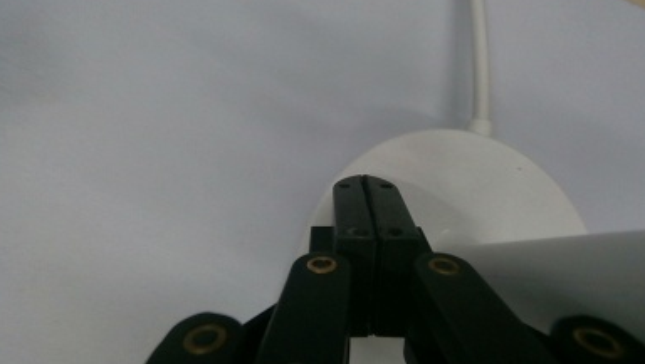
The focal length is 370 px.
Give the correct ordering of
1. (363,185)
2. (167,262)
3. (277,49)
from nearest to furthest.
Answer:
(363,185) < (167,262) < (277,49)

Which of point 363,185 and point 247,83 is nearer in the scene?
point 363,185

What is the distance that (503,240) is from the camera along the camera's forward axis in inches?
4.82

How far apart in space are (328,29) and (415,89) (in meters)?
0.046

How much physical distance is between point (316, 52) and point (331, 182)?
57mm

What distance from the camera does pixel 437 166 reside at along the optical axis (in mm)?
124

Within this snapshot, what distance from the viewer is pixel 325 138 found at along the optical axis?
0.148 meters

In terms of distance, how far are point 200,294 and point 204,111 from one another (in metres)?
0.070

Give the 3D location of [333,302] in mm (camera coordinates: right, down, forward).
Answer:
(2, 20, 61)

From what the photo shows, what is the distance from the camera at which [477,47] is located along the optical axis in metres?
0.160

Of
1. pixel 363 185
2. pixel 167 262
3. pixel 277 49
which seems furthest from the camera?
pixel 277 49

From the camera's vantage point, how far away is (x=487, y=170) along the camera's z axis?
0.128 metres

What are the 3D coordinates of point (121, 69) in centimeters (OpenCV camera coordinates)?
(-8.1, -4.5, 14.6)

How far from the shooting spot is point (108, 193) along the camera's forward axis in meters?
0.136

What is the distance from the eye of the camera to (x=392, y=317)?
7.6cm

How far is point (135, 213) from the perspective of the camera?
13.5 cm

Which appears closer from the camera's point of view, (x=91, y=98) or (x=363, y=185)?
(x=363, y=185)

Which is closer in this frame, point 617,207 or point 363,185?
point 363,185

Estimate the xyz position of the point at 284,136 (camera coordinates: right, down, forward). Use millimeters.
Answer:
(-15, -18, 147)

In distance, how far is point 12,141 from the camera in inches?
5.34

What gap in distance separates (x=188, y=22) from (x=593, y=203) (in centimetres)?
19.0

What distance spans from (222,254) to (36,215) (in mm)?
68
